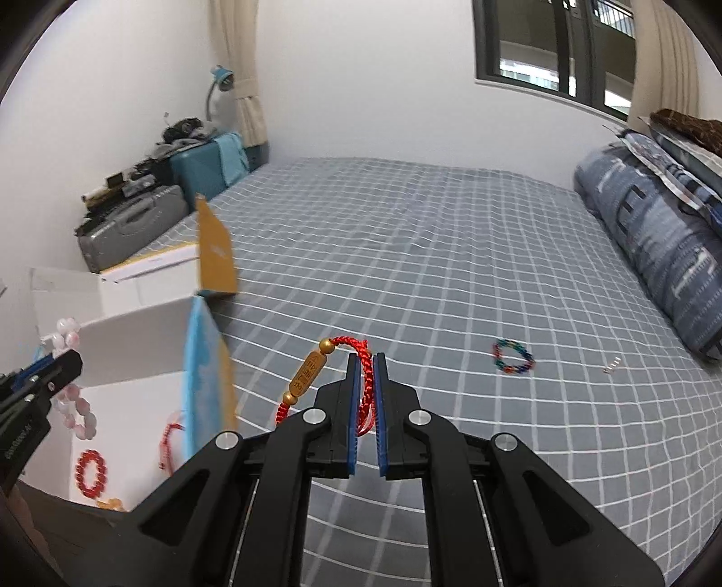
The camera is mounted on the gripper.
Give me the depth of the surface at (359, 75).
895 mm
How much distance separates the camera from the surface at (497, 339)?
385 mm
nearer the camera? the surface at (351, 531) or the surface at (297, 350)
the surface at (351, 531)
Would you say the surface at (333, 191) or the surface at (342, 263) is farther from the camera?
the surface at (333, 191)
